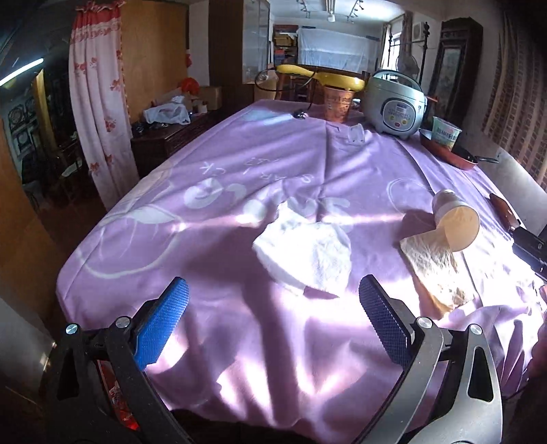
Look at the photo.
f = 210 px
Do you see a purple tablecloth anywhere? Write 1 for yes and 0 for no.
1
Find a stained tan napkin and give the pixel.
(434, 270)
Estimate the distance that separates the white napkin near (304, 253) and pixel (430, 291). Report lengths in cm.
around 15.1 centimeters
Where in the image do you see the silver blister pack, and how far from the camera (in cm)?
not in view
